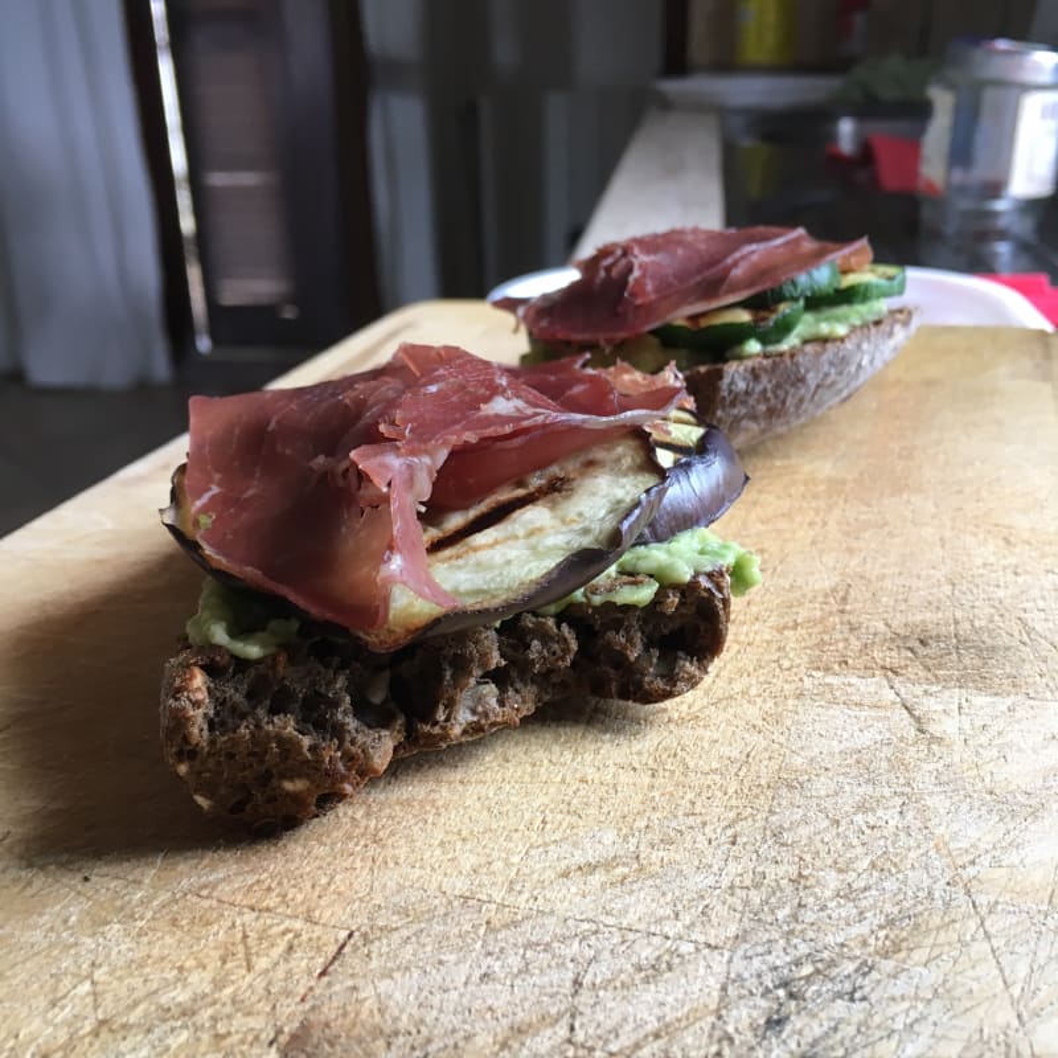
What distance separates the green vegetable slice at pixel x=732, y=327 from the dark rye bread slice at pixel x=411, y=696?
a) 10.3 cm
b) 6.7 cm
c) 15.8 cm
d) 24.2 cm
c
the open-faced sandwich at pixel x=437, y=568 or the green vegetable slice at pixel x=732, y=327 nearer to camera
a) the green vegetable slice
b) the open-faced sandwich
b
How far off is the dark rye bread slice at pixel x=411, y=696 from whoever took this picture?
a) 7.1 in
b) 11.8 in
b
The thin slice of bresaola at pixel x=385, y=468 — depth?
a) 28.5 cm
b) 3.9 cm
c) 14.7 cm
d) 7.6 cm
a
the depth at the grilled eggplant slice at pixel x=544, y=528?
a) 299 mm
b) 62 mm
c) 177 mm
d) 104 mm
a
